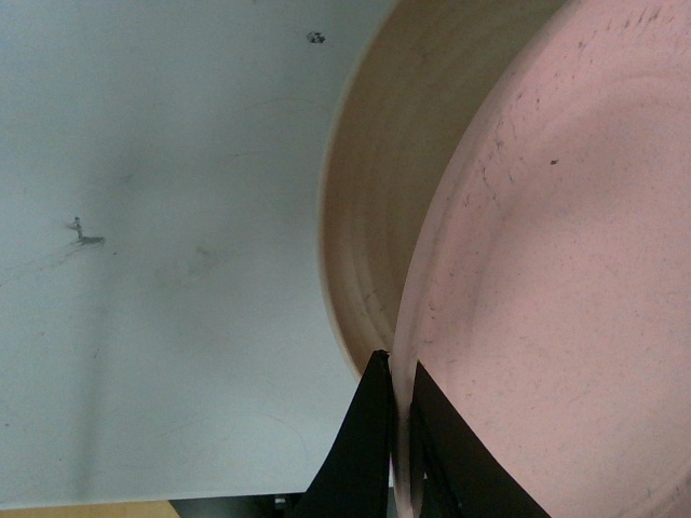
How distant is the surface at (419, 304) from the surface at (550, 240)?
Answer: 6.0 cm
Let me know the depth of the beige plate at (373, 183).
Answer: 15.7 cm
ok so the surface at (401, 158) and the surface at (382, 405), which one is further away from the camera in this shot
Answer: The surface at (401, 158)
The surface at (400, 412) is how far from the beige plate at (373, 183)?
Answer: 9.3 cm
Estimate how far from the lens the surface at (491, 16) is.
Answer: 15.5 cm
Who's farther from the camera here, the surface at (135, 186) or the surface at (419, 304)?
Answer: The surface at (135, 186)
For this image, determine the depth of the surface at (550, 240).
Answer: 12.2 cm
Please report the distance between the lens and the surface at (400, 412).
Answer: 8.5 cm
